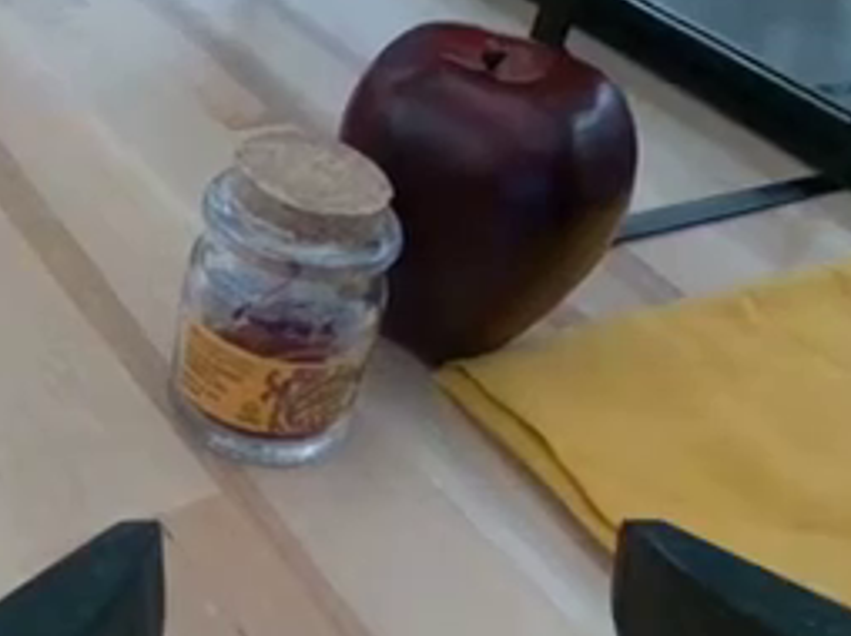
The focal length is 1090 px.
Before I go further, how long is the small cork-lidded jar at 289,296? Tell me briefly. End to end, the small cork-lidded jar at 289,296 spans about 67 mm.
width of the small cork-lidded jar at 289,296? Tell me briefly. The real width of the small cork-lidded jar at 289,296 is roughly 40 mm.
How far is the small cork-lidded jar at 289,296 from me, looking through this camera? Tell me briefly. The small cork-lidded jar at 289,296 is at a depth of 205 mm.
